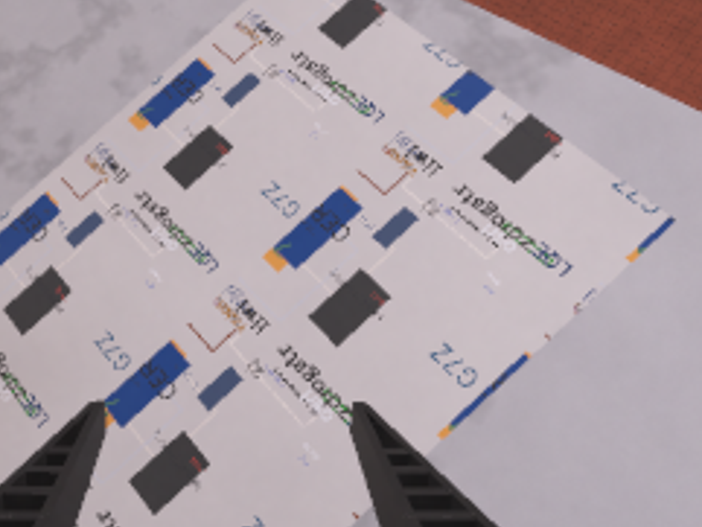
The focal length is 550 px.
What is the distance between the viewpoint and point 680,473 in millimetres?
216

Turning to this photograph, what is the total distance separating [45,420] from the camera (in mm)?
209

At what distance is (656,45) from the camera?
133.1cm

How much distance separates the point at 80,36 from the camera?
27.0 centimetres

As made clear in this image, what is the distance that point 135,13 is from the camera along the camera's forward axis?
0.274 m

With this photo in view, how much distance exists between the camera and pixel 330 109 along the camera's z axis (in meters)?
0.258
